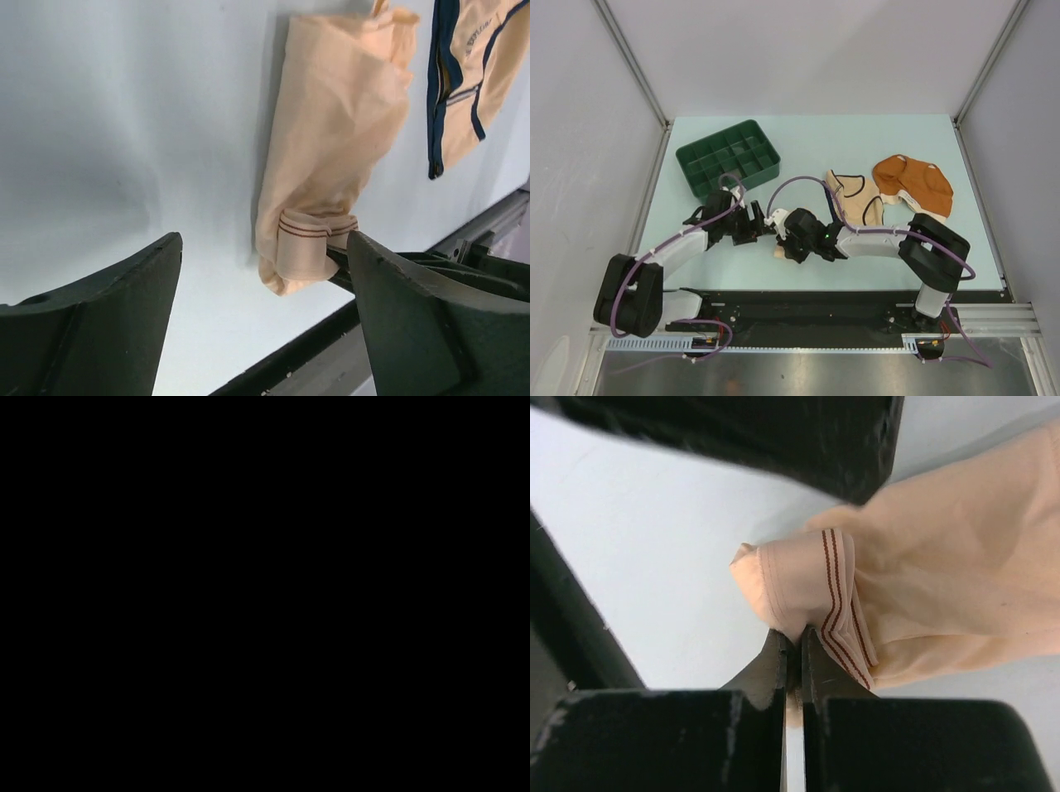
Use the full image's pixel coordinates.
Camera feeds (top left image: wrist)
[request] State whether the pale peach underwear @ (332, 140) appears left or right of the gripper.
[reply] right
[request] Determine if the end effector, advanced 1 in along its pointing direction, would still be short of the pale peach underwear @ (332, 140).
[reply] yes
